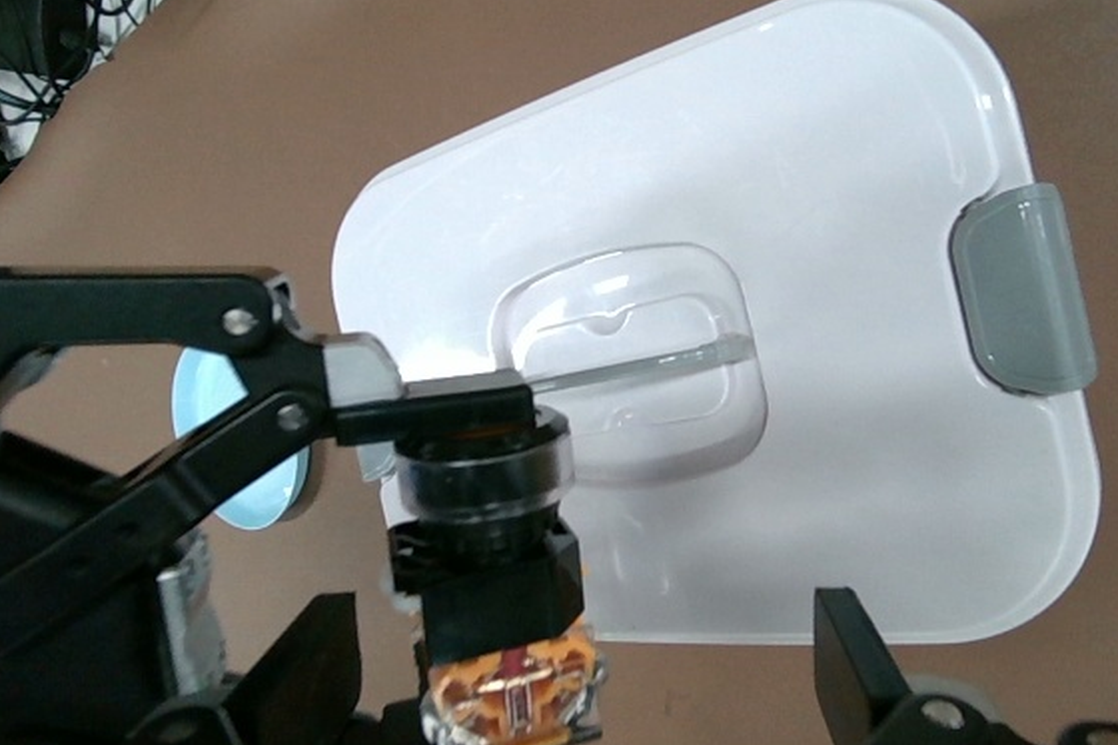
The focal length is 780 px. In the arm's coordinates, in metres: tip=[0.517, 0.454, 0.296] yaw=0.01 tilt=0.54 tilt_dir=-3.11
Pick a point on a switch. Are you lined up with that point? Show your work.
Switch: at (516, 696)
Spot straight below the gripper: (586, 604)
Gap right in the picture: about 0.000 m
Gap up in the picture: about -0.008 m
Picture right, in the arm's axes = (cos(yaw), sin(yaw)) = (cos(0.01), sin(0.01)) = (1.000, 0.010)
Picture up, in the arm's axes = (-sin(yaw), cos(yaw)) = (-0.010, 1.000)
Move = gap right * picture right + gap up * picture up = 0.000 * (1.000, 0.010) + (-0.008) * (-0.010, 1.000) = (0.000, -0.008) m
New position = tip + move = (0.517, 0.454) + (0.000, -0.008) = (0.517, 0.446) m
Length of the move = sqrt(0.000^2 + (-0.008)^2) = 0.008 m
Lined up (within 0.02 m)? 0.008 < 0.02, so yes
